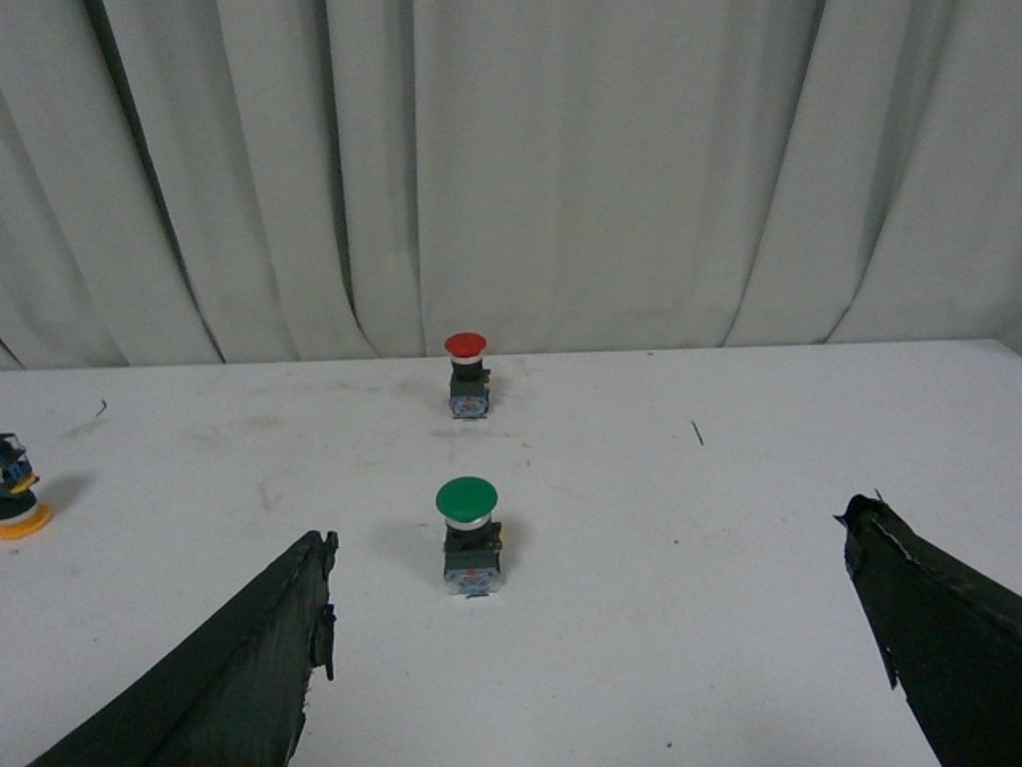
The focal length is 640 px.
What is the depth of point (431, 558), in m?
0.451
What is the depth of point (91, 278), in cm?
62.9
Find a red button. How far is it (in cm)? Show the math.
Pixel: (463, 344)
Endpoints: (444, 345), (484, 345)
Size in the image = 484 - 444 = 40 px
True size ≈ 3.6 cm
Depth = focal length · true size / size in the image = 640 · 3.6 / 40 = 57.6 cm
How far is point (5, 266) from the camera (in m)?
0.632
